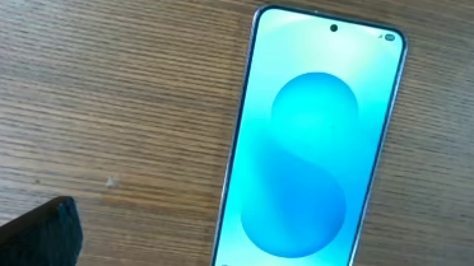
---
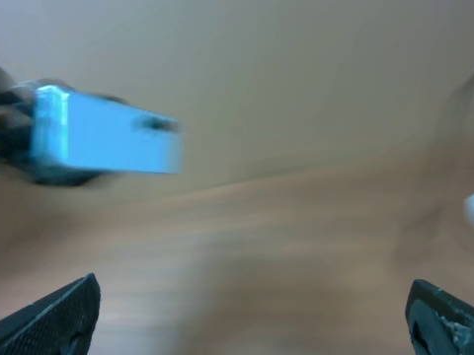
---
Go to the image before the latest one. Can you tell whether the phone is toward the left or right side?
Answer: right
